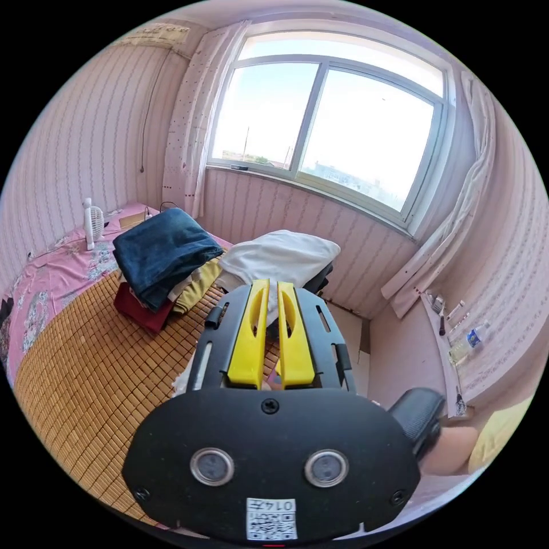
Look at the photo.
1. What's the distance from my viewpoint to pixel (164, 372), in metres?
Around 0.430 metres.
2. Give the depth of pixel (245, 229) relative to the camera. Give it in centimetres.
It's roughly 185.0 centimetres from the lens.
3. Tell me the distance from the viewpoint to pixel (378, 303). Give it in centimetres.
Approximately 166.2 centimetres.
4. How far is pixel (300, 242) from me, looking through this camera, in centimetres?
That's 63.7 centimetres.
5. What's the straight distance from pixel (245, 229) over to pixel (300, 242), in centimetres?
roughly 137.8 centimetres
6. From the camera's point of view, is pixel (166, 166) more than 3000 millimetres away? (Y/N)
N
